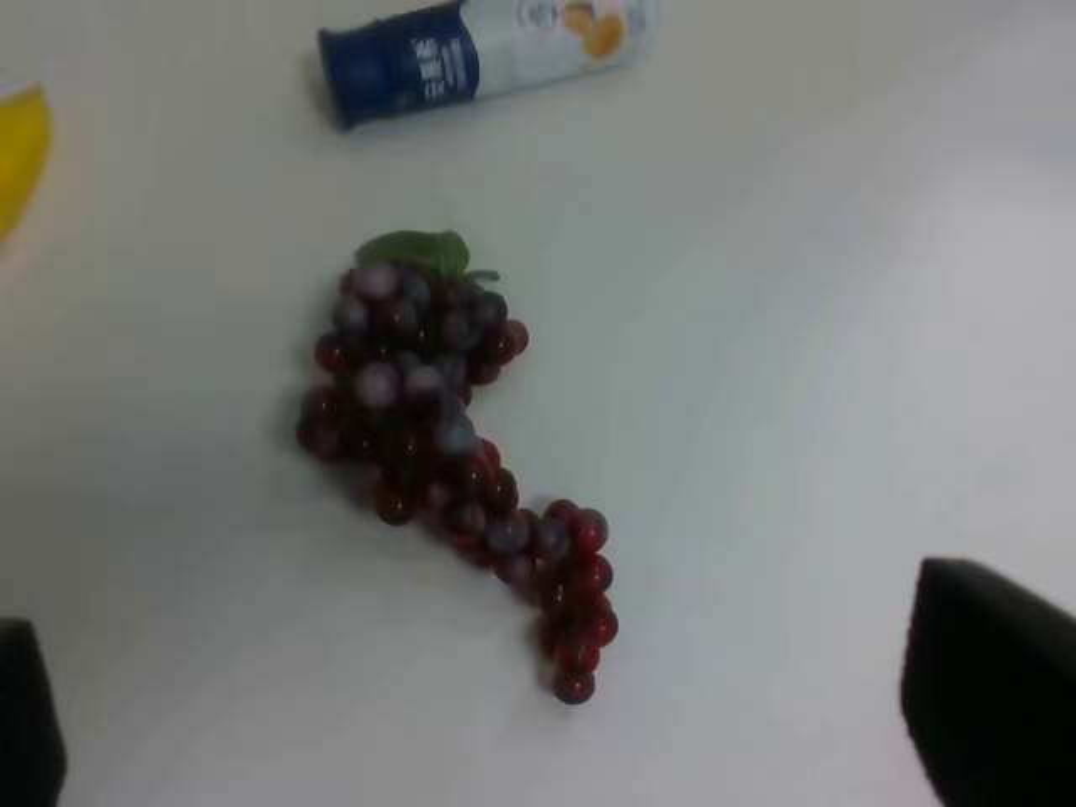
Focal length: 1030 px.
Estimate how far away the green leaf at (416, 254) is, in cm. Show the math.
True span ~ 5.6 cm
Endpoints: (357, 254), (468, 254)
Apparent span = 468 - 357 = 111 px
Depth = focal length * true span / apparent span = 1030 * 5.6 / 111 = 52.0 cm
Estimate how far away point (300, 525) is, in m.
0.467
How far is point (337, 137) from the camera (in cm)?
54.1
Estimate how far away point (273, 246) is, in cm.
51.6
